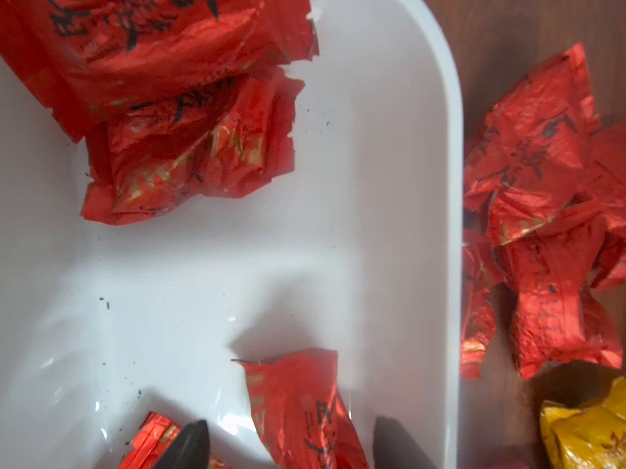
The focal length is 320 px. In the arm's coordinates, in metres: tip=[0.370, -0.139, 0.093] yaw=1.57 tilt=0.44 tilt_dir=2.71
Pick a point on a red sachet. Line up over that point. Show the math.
Red sachet: at (302, 421)
Spot straight below the gripper: (268, 334)
Error right in the picture ~ 0.011 m
Error up in the picture ~ -0.027 m
Picture right, in the arm's axes = (cos(yaw), sin(yaw)) = (cos(1.57), sin(1.57)) = (0.001, 1.000)
Picture up, in the arm's axes = (-sin(yaw), cos(yaw)) = (-1.000, 0.001)
Move = error right * picture right + error up * picture up = 0.011 * (0.001, 1.000) + (-0.027) * (-1.000, 0.001) = (0.027, 0.011) m
New position = tip + move = (0.370, -0.139) + (0.027, 0.011) = (0.397, -0.128) m
Length of the move = sqrt(0.027**2 + 0.011**2) = 0.029 m
Lined up before moving (within 0.02 m)? 0.029 >= 0.02, so no
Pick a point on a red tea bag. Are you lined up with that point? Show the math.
Red tea bag: at (171, 22)
Spot straight below the gripper: (268, 334)
Error right in the picture ~ -0.036 m
Error up in the picture ~ 0.116 m
Picture right, in the arm's axes = (cos(yaw), sin(yaw)) = (cos(1.57), sin(1.57)) = (0.001, 1.000)
Picture up, in the arm's axes = (-sin(yaw), cos(yaw)) = (-1.000, 0.001)
Move = error right * picture right + error up * picture up = -0.036 * (0.001, 1.000) + 0.116 * (-1.000, 0.001) = (-0.116, -0.036) m
New position = tip + move = (0.370, -0.139) + (-0.116, -0.036) = (0.254, -0.175) m
Length of the move = sqrt((-0.116)**2 + (-0.036)**2) = 0.121 m
Lined up (within 0.02 m)? 0.121 >= 0.02, so no
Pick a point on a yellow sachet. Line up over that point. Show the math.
Yellow sachet: at (611, 459)
Spot straight below the gripper: (268, 334)
Error right in the picture ~ 0.193 m
Error up in the picture ~ -0.073 m
Picture right, in the arm's axes = (cos(yaw), sin(yaw)) = (cos(1.57), sin(1.57)) = (0.001, 1.000)
Picture up, in the arm's axes = (-sin(yaw), cos(yaw)) = (-1.000, 0.001)
Move = error right * picture right + error up * picture up = 0.193 * (0.001, 1.000) + (-0.073) * (-1.000, 0.001) = (0.073, 0.193) m
New position = tip + move = (0.370, -0.139) + (0.073, 0.193) = (0.443, 0.054) m
Length of the move = sqrt(0.073**2 + 0.193**2) = 0.206 m
Lined up before moving (within 0.02 m)? 0.206 >= 0.02, so no
